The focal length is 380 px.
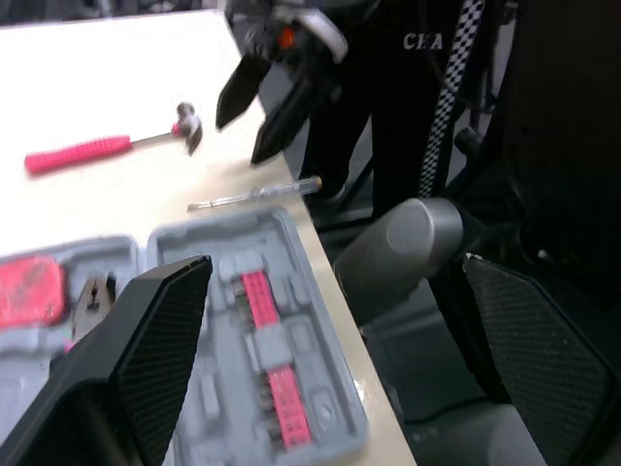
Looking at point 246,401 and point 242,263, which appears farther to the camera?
point 242,263

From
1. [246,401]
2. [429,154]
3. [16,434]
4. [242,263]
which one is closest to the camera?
[16,434]

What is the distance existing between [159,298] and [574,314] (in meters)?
0.08

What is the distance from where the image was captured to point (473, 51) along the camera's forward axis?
2.050 ft

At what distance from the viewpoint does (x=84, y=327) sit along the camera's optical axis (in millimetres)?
262

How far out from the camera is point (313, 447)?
220 millimetres

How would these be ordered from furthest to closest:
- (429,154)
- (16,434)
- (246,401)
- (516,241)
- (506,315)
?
(429,154), (516,241), (246,401), (506,315), (16,434)

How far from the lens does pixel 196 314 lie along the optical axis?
0.299 ft

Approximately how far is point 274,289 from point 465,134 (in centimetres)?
54.2

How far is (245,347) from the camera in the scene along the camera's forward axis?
25.8cm

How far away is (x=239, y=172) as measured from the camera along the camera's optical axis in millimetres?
388

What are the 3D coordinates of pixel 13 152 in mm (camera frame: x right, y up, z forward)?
(-319, 86, 402)

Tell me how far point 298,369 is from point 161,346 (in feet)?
0.62

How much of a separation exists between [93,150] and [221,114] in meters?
0.14

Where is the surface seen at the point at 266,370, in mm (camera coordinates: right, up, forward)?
(-29, -89, 246)

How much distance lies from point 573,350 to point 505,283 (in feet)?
0.08

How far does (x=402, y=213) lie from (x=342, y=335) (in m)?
0.22

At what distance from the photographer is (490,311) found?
93 millimetres

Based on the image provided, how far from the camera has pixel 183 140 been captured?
1.379ft

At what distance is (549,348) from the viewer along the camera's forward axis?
71 millimetres

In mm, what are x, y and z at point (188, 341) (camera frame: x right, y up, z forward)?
(-28, -24, 85)

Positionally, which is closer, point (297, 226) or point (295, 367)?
point (295, 367)

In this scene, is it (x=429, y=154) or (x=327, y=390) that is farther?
(x=429, y=154)
